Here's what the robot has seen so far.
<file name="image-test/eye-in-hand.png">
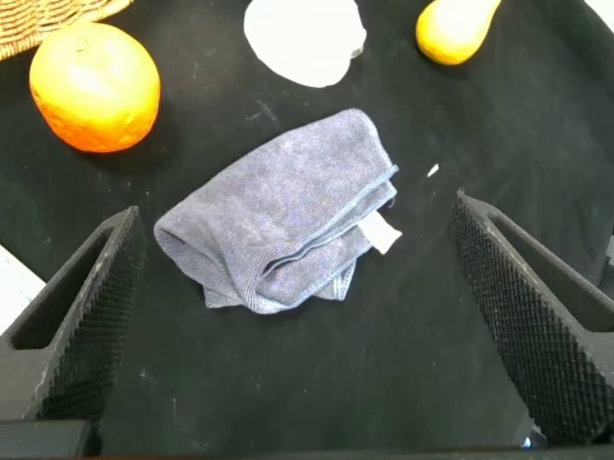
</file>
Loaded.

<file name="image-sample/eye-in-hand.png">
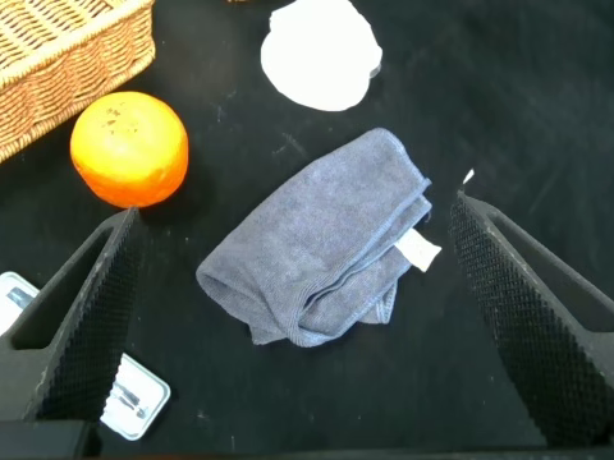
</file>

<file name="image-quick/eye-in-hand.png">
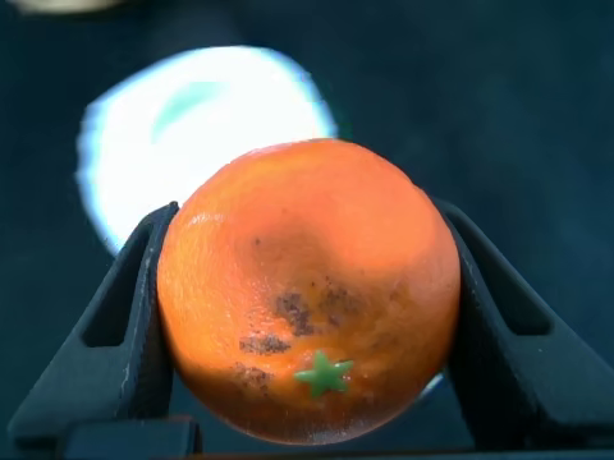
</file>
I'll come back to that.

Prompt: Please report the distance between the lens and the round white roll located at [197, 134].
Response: Roughly 7.3 inches

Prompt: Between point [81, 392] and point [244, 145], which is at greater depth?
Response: Point [244, 145]

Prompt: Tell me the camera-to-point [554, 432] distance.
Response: Roughly 2.6 inches

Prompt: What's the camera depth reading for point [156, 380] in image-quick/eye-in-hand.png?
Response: Roughly 3.2 inches

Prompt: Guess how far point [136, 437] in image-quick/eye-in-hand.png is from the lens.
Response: Roughly 2.3 inches

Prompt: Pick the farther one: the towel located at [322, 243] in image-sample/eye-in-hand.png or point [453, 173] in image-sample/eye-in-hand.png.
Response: Point [453, 173] in image-sample/eye-in-hand.png

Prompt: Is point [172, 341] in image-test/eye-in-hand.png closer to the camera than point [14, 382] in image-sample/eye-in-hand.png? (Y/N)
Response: N

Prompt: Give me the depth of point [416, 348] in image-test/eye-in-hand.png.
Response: Roughly 12.7 inches

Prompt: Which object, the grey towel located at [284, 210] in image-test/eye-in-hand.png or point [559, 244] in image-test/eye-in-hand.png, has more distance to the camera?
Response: Point [559, 244] in image-test/eye-in-hand.png

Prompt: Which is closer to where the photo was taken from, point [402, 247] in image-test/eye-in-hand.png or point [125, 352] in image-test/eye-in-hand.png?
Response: Point [125, 352] in image-test/eye-in-hand.png

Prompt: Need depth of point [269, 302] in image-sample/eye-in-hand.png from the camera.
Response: Roughly 9.8 inches

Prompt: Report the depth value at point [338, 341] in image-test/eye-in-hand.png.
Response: Roughly 11.5 inches

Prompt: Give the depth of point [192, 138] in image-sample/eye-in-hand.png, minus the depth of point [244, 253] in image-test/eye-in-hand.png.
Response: 2.8 inches

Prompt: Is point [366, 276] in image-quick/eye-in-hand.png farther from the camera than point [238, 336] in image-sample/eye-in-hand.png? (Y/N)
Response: N

